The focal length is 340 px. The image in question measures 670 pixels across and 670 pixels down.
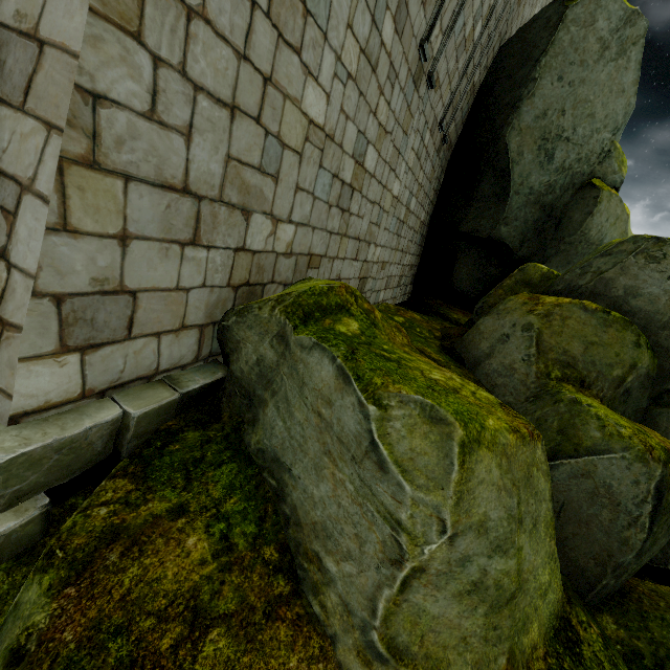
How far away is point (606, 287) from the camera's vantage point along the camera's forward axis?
4129 mm

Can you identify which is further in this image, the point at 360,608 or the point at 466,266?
the point at 466,266

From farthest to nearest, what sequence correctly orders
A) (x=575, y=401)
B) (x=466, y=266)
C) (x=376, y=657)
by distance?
(x=466, y=266), (x=575, y=401), (x=376, y=657)

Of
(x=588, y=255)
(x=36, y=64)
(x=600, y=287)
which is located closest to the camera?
(x=36, y=64)

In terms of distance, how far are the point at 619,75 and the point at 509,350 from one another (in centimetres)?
958

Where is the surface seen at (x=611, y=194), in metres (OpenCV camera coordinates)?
(7.59, -3.86, 9.18)

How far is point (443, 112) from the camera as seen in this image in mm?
8398

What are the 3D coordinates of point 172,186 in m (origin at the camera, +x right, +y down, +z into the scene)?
(-1.12, -1.02, 2.31)

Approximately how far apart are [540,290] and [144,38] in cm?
577

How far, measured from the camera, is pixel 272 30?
105 inches

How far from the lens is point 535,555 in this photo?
1968 millimetres

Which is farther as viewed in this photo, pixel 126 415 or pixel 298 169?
pixel 298 169

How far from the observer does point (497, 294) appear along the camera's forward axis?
5602 millimetres

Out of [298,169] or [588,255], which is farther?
[588,255]

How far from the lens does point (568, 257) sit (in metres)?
9.61

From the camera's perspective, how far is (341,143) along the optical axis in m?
4.28

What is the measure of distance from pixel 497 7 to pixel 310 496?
37.6ft

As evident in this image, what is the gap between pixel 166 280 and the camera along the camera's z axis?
99.4 inches

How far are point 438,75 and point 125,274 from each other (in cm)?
774

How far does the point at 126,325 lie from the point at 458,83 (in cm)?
979

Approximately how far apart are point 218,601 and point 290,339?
1.59 m

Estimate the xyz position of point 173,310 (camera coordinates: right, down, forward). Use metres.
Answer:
(-1.30, -0.20, 2.68)

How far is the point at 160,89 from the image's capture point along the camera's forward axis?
2.02 metres
